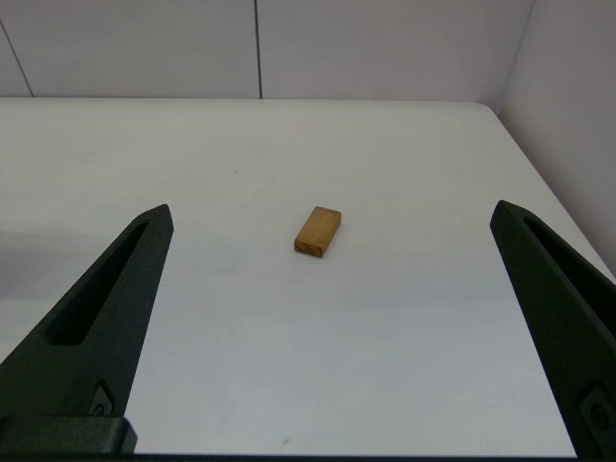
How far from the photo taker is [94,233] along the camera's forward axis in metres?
0.395

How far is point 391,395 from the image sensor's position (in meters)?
0.274

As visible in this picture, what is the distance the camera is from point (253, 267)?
1.195 ft

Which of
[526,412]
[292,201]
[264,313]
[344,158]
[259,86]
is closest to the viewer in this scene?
[526,412]

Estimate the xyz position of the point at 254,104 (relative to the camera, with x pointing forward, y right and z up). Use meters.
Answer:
(0.650, -0.085, 0.198)

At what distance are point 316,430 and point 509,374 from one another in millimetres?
140

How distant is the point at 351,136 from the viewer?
1.866 ft

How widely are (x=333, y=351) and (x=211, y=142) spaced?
1.165ft

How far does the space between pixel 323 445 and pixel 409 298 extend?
140mm

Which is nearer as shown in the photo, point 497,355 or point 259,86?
point 497,355

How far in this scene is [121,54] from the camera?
59.7 cm

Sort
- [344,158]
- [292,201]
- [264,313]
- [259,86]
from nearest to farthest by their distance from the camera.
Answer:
[264,313]
[292,201]
[344,158]
[259,86]

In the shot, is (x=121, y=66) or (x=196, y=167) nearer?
(x=196, y=167)

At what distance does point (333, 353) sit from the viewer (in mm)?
297

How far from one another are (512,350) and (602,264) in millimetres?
157

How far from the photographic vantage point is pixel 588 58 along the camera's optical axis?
0.461 metres

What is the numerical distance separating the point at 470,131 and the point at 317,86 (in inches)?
9.08

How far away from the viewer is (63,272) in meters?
0.352

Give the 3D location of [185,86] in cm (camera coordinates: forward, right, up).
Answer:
(62.6, -18.7, 22.1)

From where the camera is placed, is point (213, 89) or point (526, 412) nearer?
point (526, 412)

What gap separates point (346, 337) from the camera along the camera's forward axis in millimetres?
308

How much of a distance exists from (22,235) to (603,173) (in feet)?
1.912

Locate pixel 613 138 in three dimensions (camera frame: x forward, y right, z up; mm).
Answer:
(421, 303, 92)
